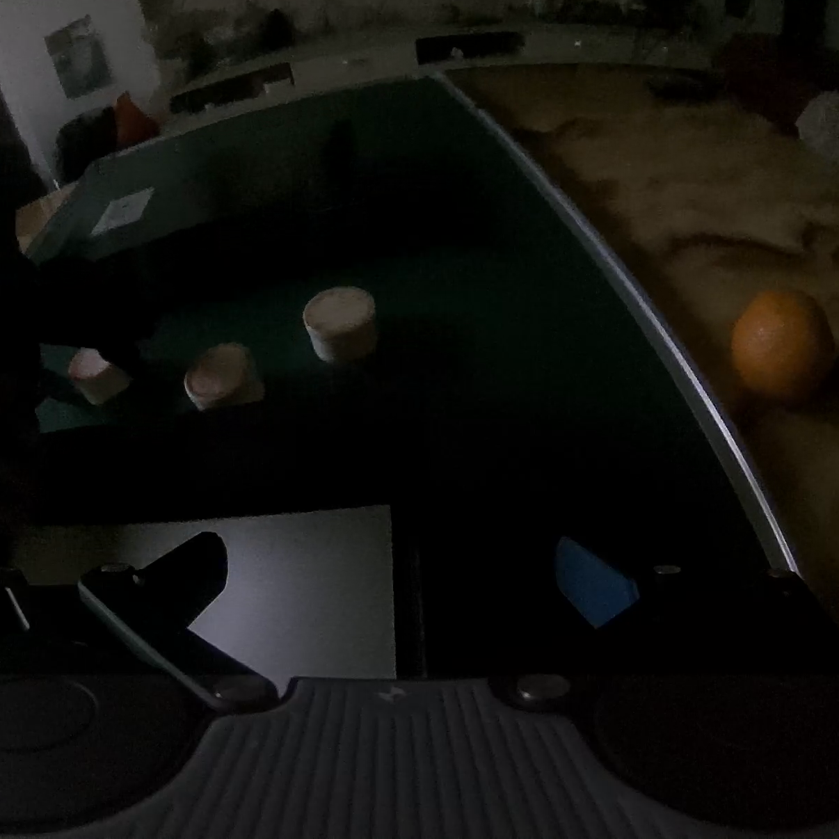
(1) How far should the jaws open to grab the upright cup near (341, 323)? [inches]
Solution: 1.5 inches, roughly.
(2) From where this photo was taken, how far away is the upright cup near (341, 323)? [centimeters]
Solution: Maybe 27.8 centimeters.
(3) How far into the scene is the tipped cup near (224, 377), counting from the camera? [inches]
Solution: Somewhere near 10.4 inches.
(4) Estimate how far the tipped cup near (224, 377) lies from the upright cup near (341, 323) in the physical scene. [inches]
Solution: My estimate is 2.7 inches.
